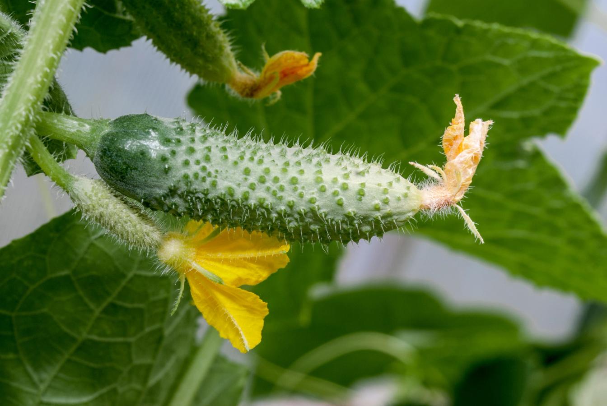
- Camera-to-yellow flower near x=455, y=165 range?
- 0.191 m
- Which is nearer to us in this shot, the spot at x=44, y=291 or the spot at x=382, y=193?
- The spot at x=382, y=193
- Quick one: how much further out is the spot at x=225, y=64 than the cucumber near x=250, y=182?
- 0.036 m
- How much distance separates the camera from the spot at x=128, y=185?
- 0.195 m
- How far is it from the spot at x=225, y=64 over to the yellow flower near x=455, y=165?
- 0.071 m
